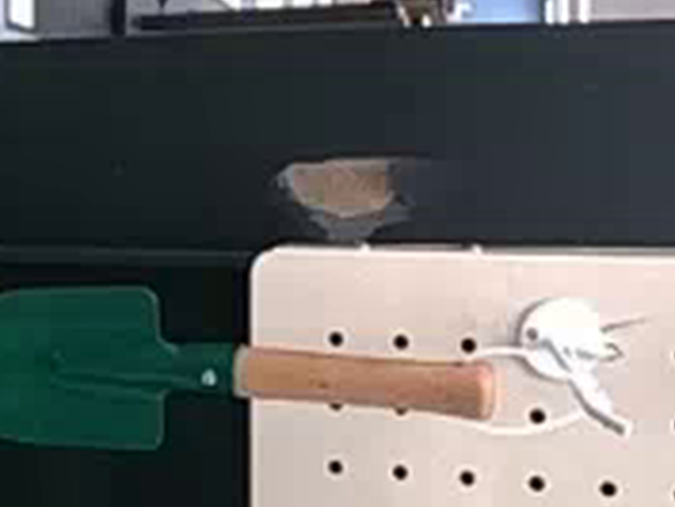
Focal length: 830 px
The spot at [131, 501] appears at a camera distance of 42 cm.
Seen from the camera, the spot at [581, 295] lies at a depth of 36 cm.
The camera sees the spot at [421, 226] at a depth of 39 cm.
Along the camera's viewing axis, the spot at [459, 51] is 39 cm out.
